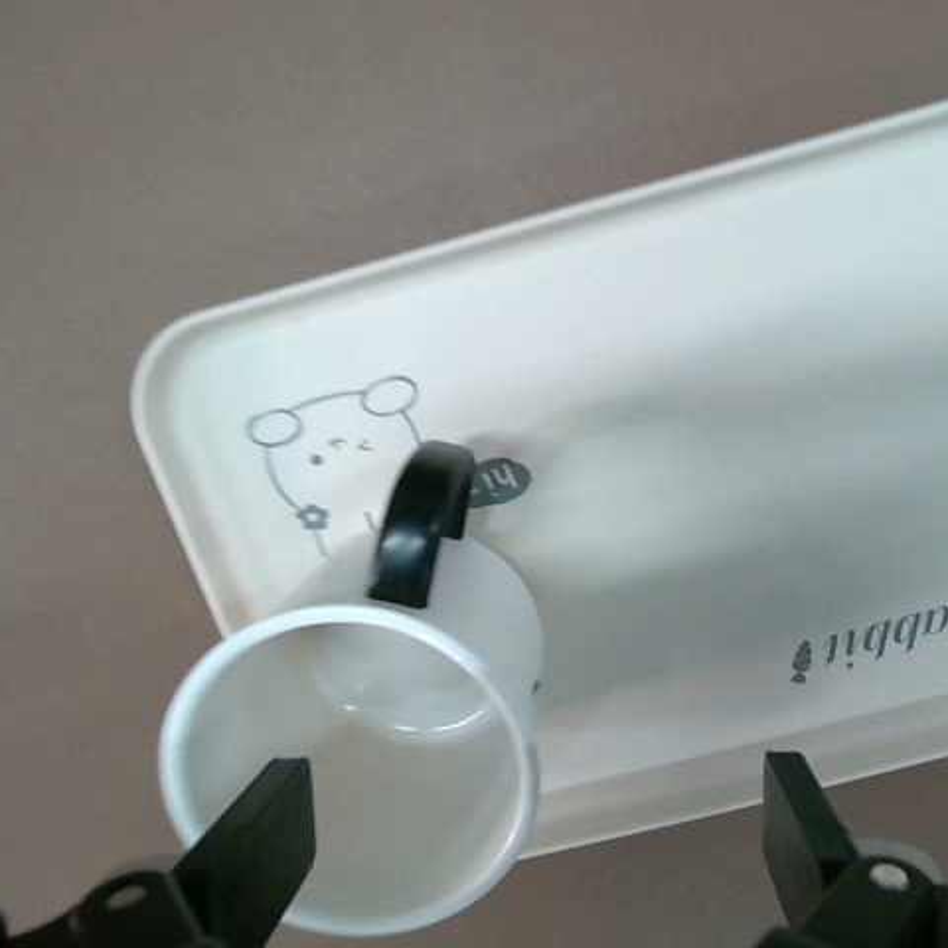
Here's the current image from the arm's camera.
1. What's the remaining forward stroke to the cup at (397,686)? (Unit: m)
About 0.110 m.
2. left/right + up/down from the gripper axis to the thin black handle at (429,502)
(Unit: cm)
It's 3.1 cm left and 5.4 cm up in the gripper's frame.
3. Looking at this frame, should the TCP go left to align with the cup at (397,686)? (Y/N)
Y
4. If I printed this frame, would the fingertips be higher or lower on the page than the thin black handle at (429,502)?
In the frame, the fingertips appear lower than the thin black handle at (429,502).
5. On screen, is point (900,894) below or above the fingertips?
In the photo, point (900,894) is below the fingertips.
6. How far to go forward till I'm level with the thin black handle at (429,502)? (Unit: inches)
1.4 in forward.
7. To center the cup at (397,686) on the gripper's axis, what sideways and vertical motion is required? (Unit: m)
The in-plane displacement from the gripper axis to the cup at (397,686) amounts to 0.060 m left and 0.021 m down.
